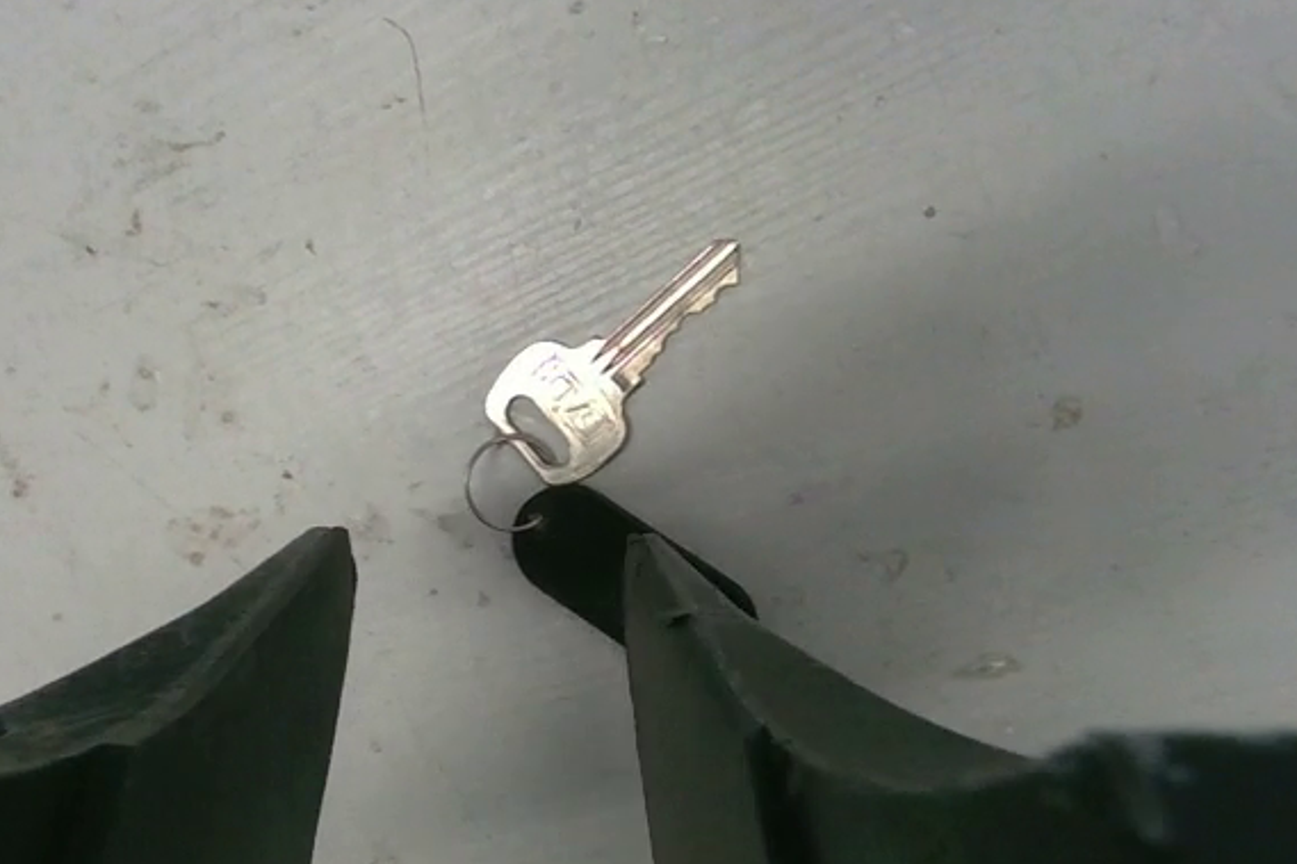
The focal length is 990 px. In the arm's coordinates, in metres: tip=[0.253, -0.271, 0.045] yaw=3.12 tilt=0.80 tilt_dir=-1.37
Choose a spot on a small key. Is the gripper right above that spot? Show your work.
Small key: pixel (575, 381)
Where the gripper would land: (533, 510)
Offset right in the picture ~ 0.007 m
Offset up in the picture ~ 0.024 m
Picture right, in the arm's axes = (cos(yaw), sin(yaw)) = (cos(3.12), sin(3.12)) = (-1.000, 0.022)
Picture up, in the arm's axes = (-sin(yaw), cos(yaw)) = (-0.022, -1.000)
Move = offset right * picture right + offset up * picture up = 0.007 * (-1.000, 0.022) + 0.024 * (-0.022, -1.000) = (-0.008, -0.024) m
New position = tip + move = (0.253, -0.271) + (-0.008, -0.024) = (0.245, -0.295) m
Length of the move = sqrt((-0.008)**2 + (-0.024)**2) = 0.025 m
Lined up (within 0.02 m)? 0.025 >= 0.02, so no
